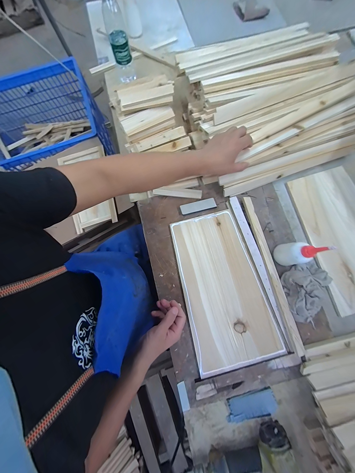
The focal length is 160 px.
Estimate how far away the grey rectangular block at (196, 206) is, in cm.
52.4
